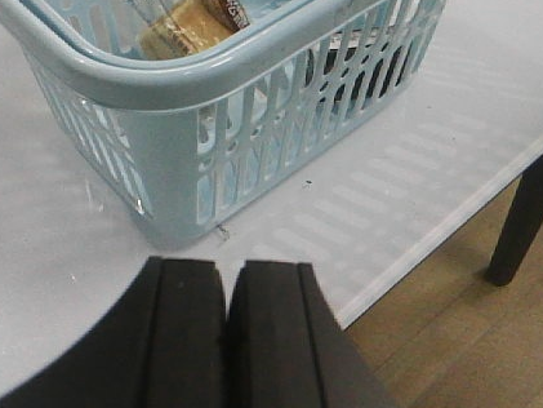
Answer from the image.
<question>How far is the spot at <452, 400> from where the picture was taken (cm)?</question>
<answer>About 118.5 cm from the camera.</answer>
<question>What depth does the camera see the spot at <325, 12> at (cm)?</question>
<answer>Roughly 29.5 cm.</answer>
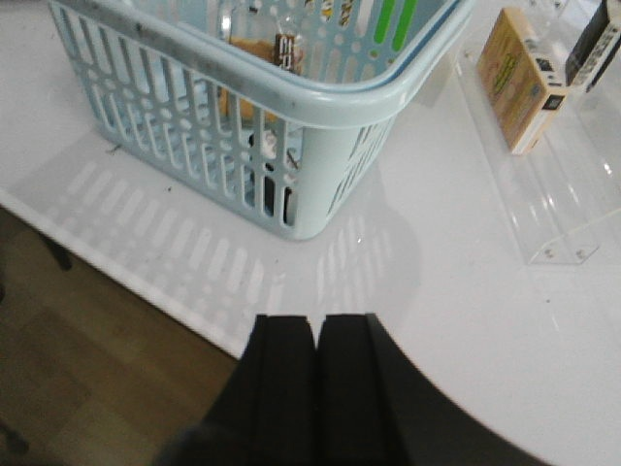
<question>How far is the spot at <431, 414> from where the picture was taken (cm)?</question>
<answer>About 7.4 cm from the camera.</answer>
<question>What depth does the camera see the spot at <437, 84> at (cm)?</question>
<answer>Roughly 59.8 cm.</answer>
